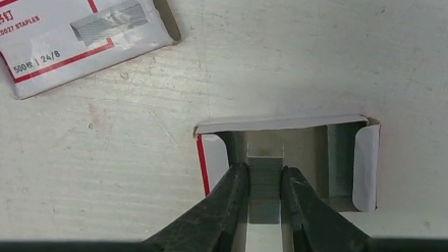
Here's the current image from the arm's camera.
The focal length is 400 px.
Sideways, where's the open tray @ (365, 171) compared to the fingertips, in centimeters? 3.9 cm to the right.
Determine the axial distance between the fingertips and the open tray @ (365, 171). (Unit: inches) 0.2 in.
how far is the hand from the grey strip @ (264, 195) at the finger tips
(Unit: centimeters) 0.9 cm.
